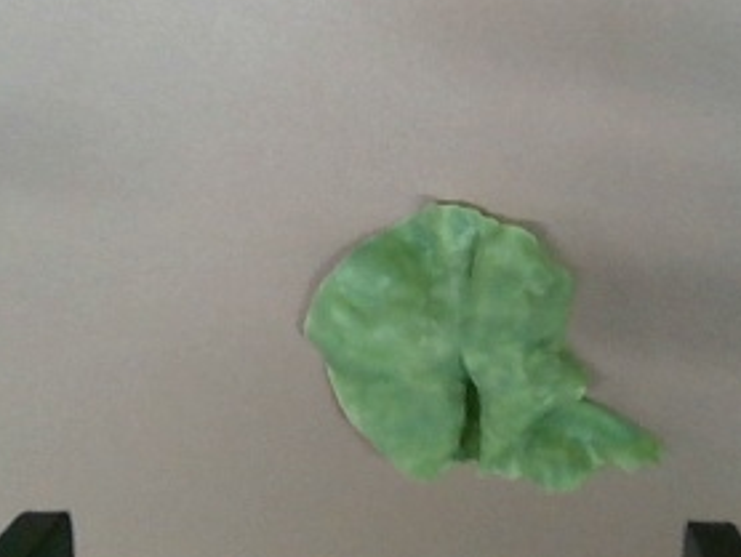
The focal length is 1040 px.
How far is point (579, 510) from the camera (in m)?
0.411
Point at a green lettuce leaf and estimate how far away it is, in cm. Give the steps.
Pixel: (441, 318)
Edges: (396, 228), (527, 479)
Span in pixels = √((527 − 396)² + (479 − 228)²) = 283 px
Real span ≈ 10.9 cm
Distance from the camera = focal length × real span ÷ span in pixels = 1040 × 10.9 ÷ 283 = 40.1 cm
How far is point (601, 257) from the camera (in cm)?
38.6
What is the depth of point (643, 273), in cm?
38.8
